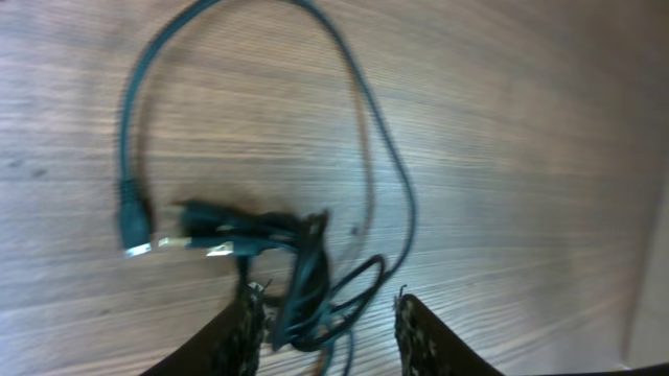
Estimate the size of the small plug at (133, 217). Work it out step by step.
Real size ≈ 4.3 cm
Opposite edges: (127, 179), (139, 253)
Apparent size = √((139 − 127)² + (253 − 179)²) = 75 px
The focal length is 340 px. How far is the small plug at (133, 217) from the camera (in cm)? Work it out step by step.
Distance = focal length × real size / apparent size = 340 × 4.3 / 75 = 19.5 cm
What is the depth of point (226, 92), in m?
0.206
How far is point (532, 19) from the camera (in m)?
0.353
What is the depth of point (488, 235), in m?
0.376
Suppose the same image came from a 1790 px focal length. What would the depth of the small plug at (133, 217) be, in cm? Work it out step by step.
Distance = focal length × real size / apparent size = 1790 × 4.3 / 75 = 102.6 cm
